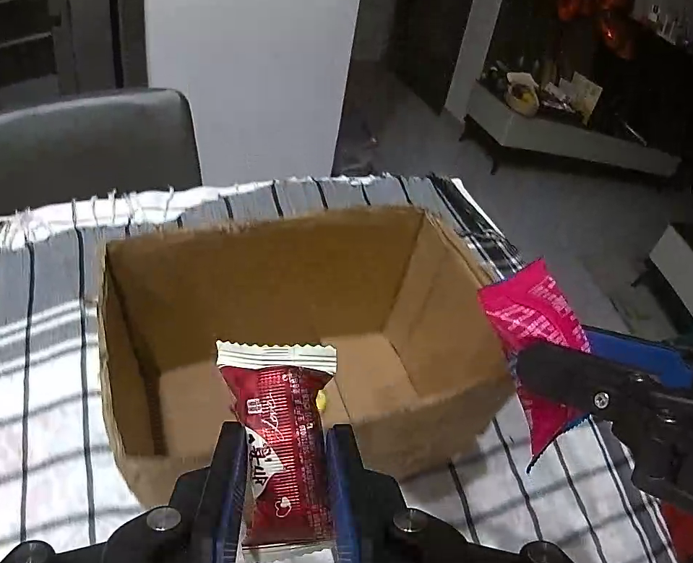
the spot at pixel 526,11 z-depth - 188.0cm
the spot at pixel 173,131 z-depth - 52.6cm
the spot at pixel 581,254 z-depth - 188.5cm
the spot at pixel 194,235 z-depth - 25.4cm
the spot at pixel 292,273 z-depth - 30.3cm
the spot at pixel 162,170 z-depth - 53.6cm
